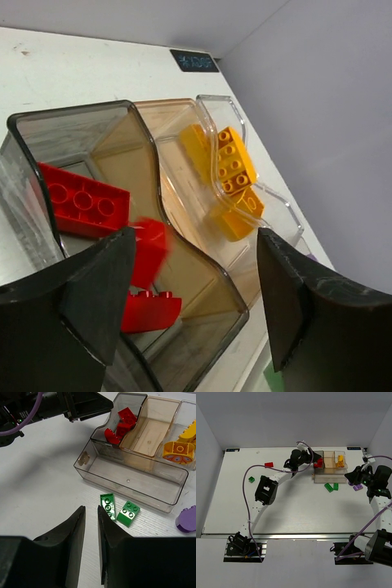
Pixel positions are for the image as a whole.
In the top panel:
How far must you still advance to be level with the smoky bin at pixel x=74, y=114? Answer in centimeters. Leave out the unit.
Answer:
6.4
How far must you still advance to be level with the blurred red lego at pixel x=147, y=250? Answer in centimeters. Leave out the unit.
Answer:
1.5
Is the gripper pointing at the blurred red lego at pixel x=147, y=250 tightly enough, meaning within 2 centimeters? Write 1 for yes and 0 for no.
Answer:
0
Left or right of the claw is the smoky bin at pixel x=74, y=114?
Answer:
left
